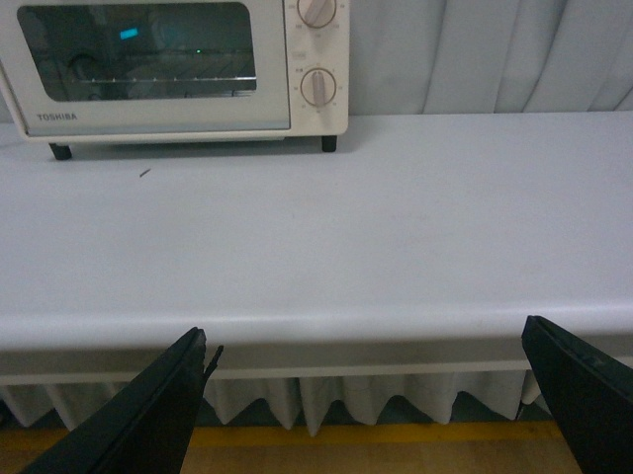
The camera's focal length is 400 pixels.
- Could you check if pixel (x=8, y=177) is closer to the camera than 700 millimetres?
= yes
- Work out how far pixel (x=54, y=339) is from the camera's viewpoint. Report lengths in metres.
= 0.243
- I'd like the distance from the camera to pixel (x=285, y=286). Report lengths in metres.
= 0.272
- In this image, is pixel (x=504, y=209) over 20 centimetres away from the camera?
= yes
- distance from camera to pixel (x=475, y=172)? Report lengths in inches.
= 17.6
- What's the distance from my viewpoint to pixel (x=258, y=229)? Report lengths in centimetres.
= 33.8
